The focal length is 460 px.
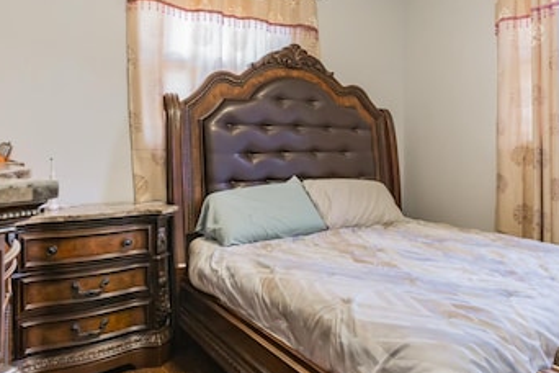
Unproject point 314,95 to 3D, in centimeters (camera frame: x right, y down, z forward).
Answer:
(26, -65, 325)

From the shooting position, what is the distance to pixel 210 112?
9.80 ft

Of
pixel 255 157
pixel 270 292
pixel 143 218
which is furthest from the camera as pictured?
pixel 255 157

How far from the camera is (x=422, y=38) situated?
11.9 feet

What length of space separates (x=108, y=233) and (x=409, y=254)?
147cm

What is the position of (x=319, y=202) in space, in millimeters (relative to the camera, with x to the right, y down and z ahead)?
(268, 91, 2924)

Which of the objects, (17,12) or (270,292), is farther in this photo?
(17,12)

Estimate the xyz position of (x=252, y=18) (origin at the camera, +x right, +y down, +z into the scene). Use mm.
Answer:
(-166, -1144, 3153)

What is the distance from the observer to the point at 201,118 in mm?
2966

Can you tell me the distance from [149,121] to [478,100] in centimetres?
220

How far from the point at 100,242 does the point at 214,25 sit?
1498 millimetres

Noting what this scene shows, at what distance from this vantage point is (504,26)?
276 cm

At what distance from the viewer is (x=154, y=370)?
2592mm

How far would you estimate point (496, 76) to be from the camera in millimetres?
2946

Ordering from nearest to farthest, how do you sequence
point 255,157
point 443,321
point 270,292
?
point 443,321 < point 270,292 < point 255,157

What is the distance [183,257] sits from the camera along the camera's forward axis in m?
2.79

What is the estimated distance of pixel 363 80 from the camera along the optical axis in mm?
3676

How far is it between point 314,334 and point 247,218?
1154mm

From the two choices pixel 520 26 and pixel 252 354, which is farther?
pixel 520 26

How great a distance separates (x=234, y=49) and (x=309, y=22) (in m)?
0.60

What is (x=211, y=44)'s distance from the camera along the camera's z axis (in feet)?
10.1

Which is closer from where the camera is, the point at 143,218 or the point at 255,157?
the point at 143,218

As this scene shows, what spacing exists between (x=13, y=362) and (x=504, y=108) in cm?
292
